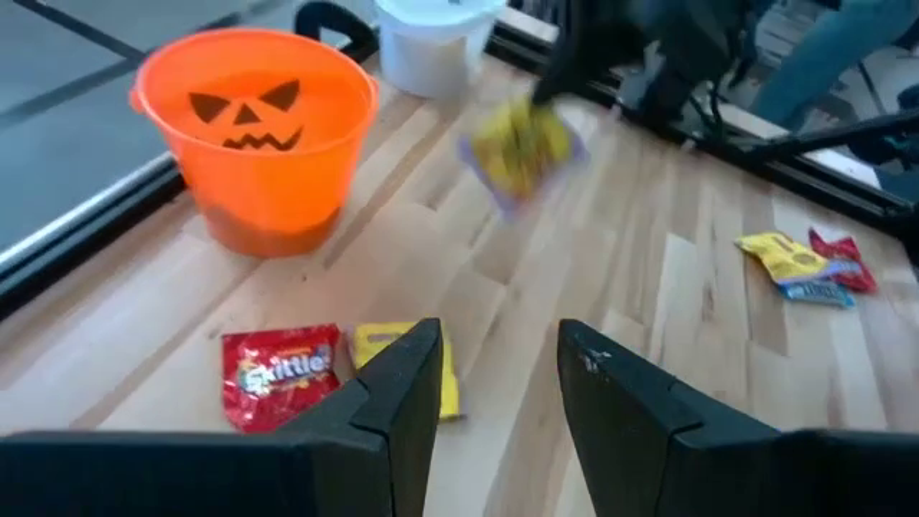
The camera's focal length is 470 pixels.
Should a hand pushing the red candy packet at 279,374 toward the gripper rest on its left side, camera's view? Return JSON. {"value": "yes"}
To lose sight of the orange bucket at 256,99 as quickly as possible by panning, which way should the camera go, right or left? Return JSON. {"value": "right"}
